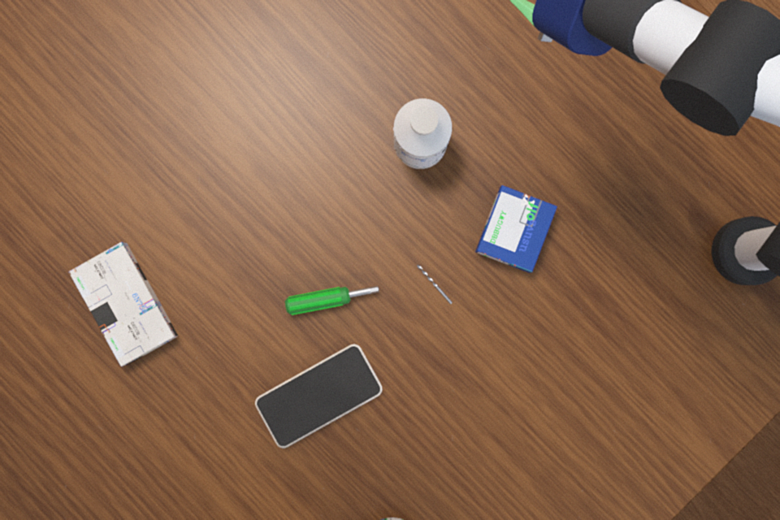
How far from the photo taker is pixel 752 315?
1152 millimetres

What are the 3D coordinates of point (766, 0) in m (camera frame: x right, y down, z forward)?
(0.809, -0.558, 2.022)

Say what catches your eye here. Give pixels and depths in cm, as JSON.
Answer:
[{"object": "phone", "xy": [318, 396], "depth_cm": 114.1}, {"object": "box", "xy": [123, 304], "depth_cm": 112.9}]

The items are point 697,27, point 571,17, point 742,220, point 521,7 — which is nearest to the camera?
point 697,27

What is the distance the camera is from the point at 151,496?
45.07 inches

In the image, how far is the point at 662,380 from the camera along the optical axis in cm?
114.9

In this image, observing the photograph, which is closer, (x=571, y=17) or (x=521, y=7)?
(x=571, y=17)

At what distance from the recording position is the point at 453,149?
1162 mm

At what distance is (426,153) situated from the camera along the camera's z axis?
105.6cm

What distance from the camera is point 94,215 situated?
1.159 metres

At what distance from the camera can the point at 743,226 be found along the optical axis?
1.122 metres

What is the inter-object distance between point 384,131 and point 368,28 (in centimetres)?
13.0

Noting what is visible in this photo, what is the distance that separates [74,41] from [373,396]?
1.884 feet

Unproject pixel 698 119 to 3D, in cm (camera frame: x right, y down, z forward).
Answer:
(21.7, -9.9, 66.3)

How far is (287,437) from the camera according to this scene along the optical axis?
113.9 cm

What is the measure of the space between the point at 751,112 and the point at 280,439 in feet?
2.317

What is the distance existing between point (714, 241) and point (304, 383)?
0.528m

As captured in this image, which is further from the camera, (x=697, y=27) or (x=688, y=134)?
(x=688, y=134)
